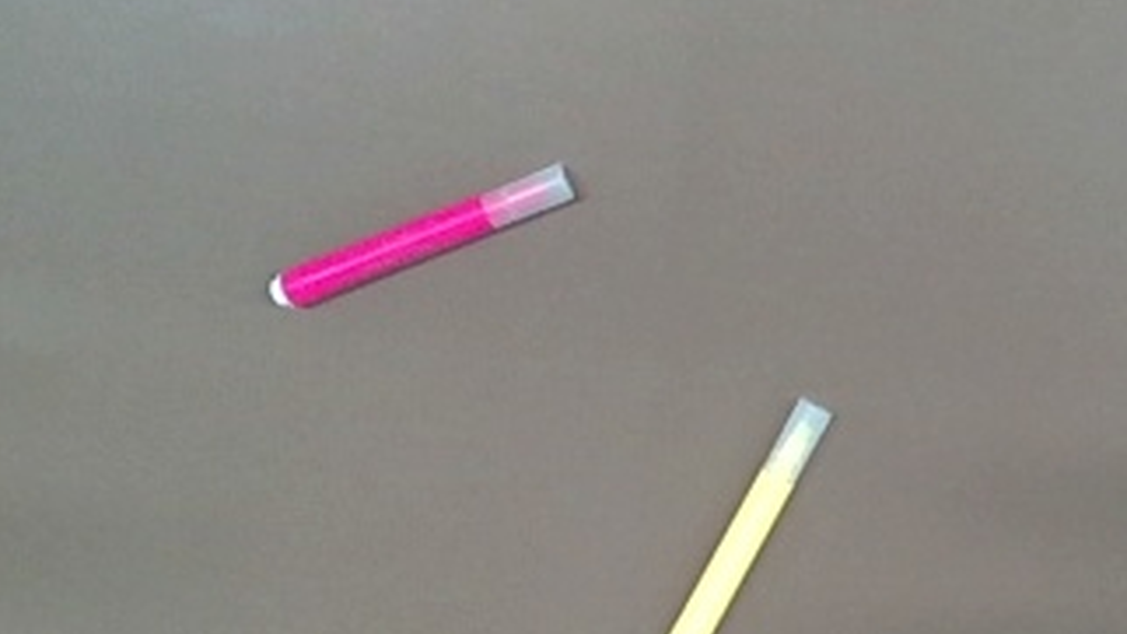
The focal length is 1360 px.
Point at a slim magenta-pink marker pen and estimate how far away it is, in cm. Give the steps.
Location: (547, 187)
Edges: (271, 297), (568, 180)
Apparent span = sqrt((568 - 271)^2 + (297 - 180)^2) = 319 px
Actual span ≈ 13.4 cm
Depth = focal length * actual span / apparent span = 1360 * 13.4 / 319 = 57.1 cm
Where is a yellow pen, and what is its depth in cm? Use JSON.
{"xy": [778, 474], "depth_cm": 58.4}
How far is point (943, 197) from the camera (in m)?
0.56
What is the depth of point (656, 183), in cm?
56.5
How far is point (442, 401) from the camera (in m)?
0.58
